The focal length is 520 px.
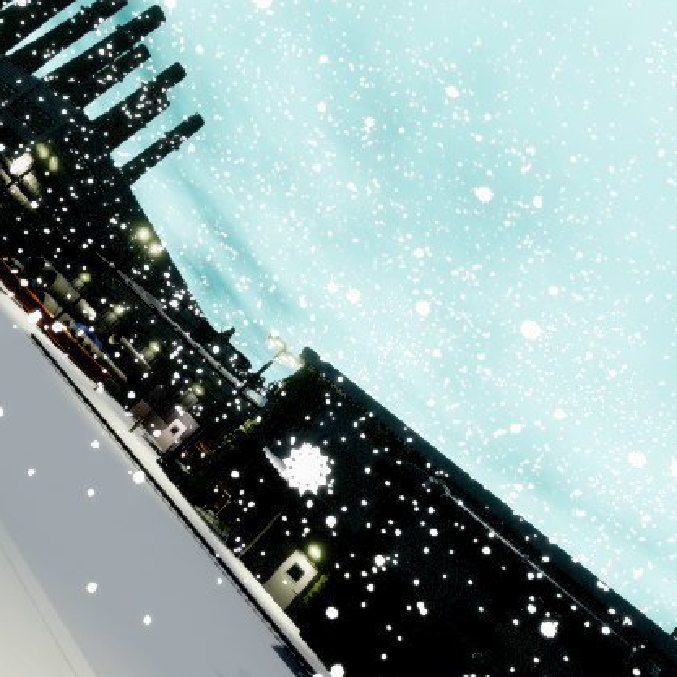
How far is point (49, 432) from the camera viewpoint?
46.9ft

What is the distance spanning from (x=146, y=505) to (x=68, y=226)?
41390 millimetres

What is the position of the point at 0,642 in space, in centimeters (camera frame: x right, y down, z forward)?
(-337, 303, 471)

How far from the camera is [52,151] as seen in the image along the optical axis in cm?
4495

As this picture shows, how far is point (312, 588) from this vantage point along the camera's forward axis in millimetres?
24140

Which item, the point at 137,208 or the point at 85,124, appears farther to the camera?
the point at 137,208

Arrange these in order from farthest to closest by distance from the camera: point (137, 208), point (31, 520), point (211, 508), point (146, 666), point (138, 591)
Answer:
1. point (137, 208)
2. point (211, 508)
3. point (138, 591)
4. point (31, 520)
5. point (146, 666)

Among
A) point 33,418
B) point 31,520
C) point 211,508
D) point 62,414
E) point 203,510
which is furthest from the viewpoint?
point 211,508

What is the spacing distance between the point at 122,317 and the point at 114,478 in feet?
102

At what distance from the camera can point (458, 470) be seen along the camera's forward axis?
25480 mm

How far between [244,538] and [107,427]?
872 cm

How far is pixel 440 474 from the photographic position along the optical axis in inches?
1024

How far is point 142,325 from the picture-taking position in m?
44.5

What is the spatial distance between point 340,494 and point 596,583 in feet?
38.2

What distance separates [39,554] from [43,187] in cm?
4775

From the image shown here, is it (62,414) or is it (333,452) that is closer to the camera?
(62,414)

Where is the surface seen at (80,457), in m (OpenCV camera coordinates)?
(-8.01, 3.67, 15.14)

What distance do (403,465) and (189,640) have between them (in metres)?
16.6

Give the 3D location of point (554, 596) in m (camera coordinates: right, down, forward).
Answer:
(8.74, 10.66, 21.95)

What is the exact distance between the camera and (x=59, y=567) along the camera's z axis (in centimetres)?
785

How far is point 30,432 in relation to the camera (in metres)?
12.6

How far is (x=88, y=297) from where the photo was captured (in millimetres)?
46626

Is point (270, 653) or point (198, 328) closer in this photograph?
point (270, 653)
